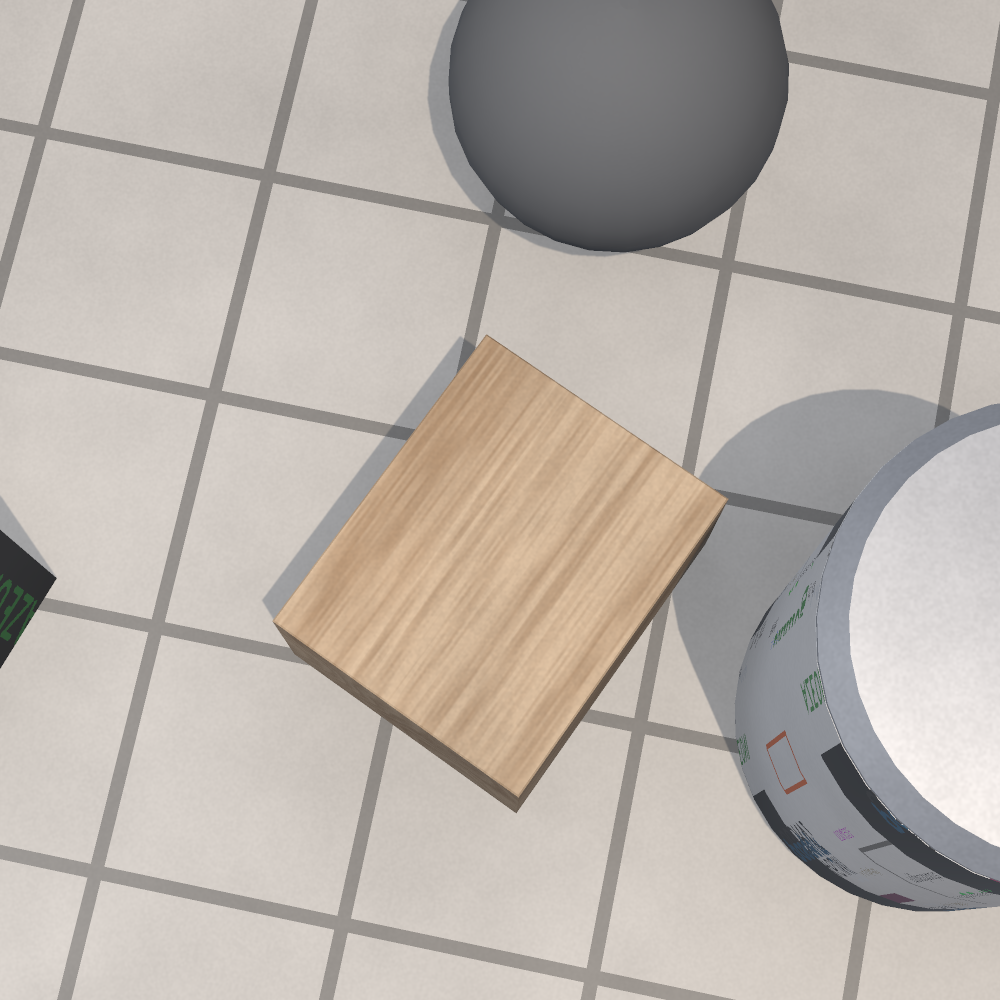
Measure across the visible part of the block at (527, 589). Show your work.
True size ≈ 5.5 cm
Edges: (376, 483), (624, 657)
Apparent size = √((624 − 376)² + (657 − 483)²) = 303 px
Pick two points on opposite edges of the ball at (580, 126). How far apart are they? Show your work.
True size ≈ 6.3 cm
Edges: (454, 126), (780, 126)
Apparent size = 780 − 454 = 326 px
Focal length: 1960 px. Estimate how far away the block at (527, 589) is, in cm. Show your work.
Depth = focal length × true size / apparent size = 1960 × 5.5 / 303 = 35.6 cm
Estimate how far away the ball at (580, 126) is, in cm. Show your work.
Depth = focal length × true size / apparent size = 1960 × 6.3 / 326 = 37.9 cm
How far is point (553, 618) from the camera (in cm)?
35.4
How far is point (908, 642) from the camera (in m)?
0.284
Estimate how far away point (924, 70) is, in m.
0.423
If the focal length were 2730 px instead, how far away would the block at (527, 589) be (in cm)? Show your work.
Depth = focal length × true size / apparent size = 2730 × 5.5 / 303 = 49.6 cm
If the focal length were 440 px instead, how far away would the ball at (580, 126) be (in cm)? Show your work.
Depth = focal length × true size / apparent size = 440 × 6.3 / 326 = 8.5 cm
